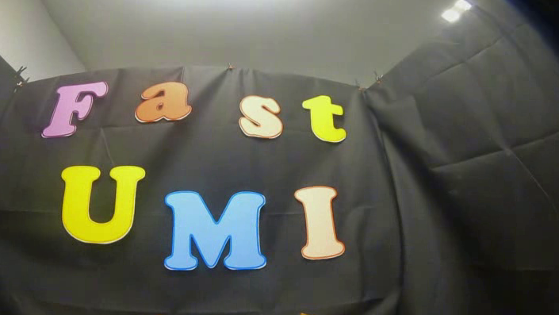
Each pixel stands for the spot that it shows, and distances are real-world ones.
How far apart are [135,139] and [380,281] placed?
1.114m

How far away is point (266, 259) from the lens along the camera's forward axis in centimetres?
81.6

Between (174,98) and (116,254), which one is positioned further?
(174,98)

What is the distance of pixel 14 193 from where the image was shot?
61.4cm

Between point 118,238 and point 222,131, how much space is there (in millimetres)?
593

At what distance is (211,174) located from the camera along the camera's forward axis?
90.0 centimetres

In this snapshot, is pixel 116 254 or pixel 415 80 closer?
pixel 116 254

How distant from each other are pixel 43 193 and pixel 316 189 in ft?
3.441

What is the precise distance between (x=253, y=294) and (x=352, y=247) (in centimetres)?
41.2

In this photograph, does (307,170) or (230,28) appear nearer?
(307,170)

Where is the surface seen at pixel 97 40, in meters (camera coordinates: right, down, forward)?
(-1.651, -1.528, 1.904)

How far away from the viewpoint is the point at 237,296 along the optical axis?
0.740m

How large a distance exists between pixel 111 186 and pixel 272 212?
1.942 feet

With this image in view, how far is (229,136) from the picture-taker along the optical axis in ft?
3.228

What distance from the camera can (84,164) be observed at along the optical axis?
0.781 m

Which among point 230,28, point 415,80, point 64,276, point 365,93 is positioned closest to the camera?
point 64,276

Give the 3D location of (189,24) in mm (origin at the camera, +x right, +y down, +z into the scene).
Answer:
(-704, -1453, 2003)

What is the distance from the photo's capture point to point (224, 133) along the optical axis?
986mm

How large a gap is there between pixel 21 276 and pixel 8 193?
1.295 feet

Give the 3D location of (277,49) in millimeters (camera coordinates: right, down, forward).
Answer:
(35, -1198, 2310)

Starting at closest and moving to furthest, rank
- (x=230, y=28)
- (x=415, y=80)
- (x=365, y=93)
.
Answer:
(x=415, y=80) < (x=365, y=93) < (x=230, y=28)

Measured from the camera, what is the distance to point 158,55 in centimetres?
224.8

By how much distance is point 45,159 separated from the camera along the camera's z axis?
72.7 cm
